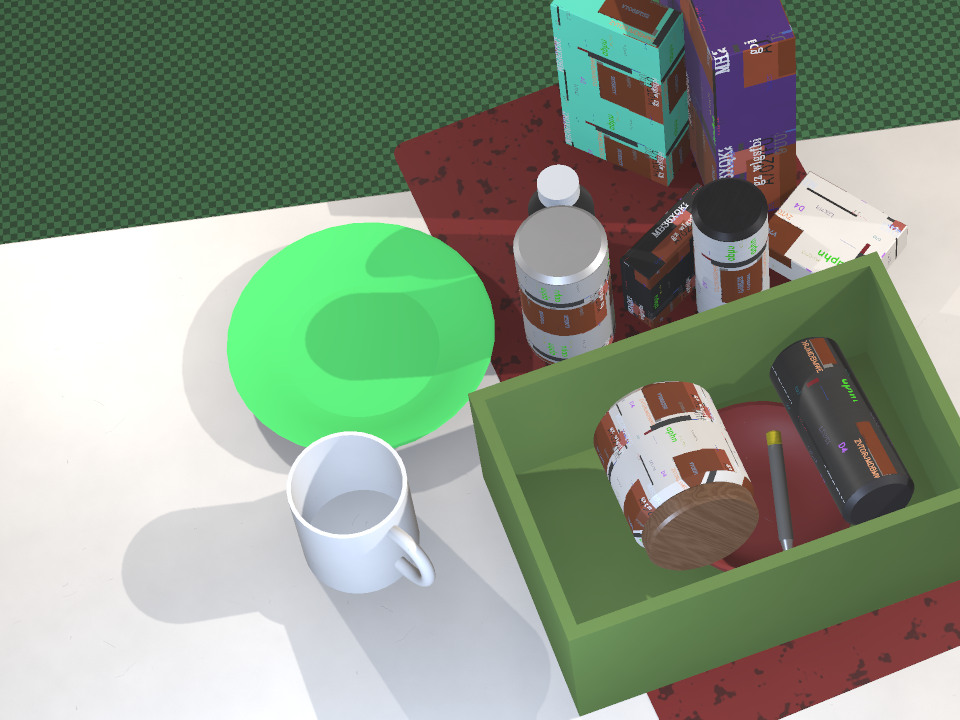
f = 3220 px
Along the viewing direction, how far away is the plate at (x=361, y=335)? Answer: 2.4 meters
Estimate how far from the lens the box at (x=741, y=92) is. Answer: 2.2 meters
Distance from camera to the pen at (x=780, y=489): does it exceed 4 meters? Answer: no
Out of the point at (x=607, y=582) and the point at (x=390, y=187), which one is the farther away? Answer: the point at (x=390, y=187)
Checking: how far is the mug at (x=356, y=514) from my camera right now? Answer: 2.3 meters
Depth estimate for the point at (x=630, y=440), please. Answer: 2.2 meters
